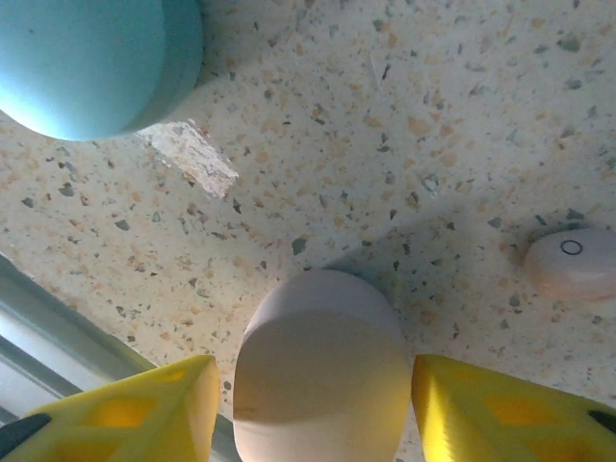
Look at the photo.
- Which is farther from the gripper's fingertips, the pink earbud or the pink case at column 323, row 357?
= pink earbud
- right or left: where does the pink case at column 323, row 357 have to go to get to the blue case at column 87, row 58?
= left
- If the blue case at column 87, row 58 were slid to the pink earbud, which way would it move in the image, down or up?
= down
